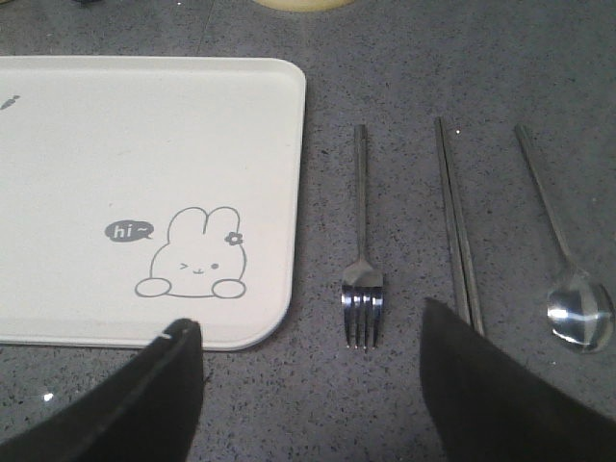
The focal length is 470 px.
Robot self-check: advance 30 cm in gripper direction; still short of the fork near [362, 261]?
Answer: no
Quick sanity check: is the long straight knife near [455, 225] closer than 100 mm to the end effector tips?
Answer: no
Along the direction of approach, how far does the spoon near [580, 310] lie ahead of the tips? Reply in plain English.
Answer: Only counting the approach direction, the spoon near [580, 310] is forward of the fingertip plane by 14.1 cm.
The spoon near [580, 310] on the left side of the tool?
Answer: no
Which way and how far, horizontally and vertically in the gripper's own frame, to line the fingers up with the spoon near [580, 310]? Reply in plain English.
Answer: The in-plane displacement from the gripper axis to the spoon near [580, 310] amounts to 15.3 cm right and 7.3 cm down.
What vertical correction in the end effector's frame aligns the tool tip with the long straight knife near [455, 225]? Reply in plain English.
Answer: The up/down move of the end effector in its own frame that lines it up with the long straight knife near [455, 225] is 4.2 cm down.
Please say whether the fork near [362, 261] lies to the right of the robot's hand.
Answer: yes
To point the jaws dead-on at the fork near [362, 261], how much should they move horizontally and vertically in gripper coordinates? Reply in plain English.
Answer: In the tool frame, pointing the fingers straight at the fork near [362, 261] calls for a shift of 3.2 cm right and 5.7 cm down.
